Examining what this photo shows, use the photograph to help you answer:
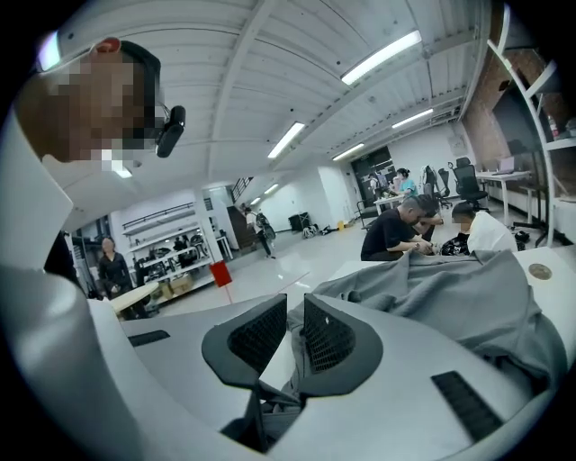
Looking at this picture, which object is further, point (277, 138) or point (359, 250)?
point (277, 138)

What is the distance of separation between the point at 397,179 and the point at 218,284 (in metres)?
4.828

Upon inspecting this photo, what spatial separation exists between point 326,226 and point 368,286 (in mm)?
4779

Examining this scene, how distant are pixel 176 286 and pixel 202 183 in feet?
8.925

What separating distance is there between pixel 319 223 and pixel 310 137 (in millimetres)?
2963

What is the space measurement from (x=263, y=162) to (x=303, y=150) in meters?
1.331

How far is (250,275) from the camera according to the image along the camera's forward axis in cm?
293.6

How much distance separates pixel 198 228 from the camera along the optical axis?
2.828m

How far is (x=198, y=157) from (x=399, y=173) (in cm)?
430.5

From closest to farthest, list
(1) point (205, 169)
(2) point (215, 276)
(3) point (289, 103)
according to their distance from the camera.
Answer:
(3) point (289, 103) → (2) point (215, 276) → (1) point (205, 169)

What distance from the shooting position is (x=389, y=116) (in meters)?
2.697

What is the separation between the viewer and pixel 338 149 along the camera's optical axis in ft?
14.237

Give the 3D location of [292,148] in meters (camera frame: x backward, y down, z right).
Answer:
(-3.168, -2.074, -0.044)

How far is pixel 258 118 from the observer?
2.056 meters

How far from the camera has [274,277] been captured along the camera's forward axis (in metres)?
2.427

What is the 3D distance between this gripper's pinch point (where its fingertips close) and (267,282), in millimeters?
2434

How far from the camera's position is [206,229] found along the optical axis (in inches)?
122.83

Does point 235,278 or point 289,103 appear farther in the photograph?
point 235,278

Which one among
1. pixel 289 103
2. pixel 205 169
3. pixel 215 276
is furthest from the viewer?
pixel 205 169

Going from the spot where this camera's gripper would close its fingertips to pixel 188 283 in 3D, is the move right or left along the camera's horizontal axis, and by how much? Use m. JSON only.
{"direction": "left", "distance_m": 2.429}

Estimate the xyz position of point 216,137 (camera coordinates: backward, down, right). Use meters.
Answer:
(-1.897, -1.595, -1.355)

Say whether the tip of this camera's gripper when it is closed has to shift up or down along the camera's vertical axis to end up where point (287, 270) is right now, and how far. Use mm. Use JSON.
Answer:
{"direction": "down", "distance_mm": 759}

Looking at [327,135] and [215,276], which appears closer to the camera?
[215,276]

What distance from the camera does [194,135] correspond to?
1.826 meters

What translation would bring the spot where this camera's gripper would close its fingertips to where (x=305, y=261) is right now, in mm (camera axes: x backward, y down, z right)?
(-2662, 619, 233)

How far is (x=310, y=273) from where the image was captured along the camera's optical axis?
2190 millimetres

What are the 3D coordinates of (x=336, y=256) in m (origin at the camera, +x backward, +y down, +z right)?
(-2.526, 0.518, 0.798)
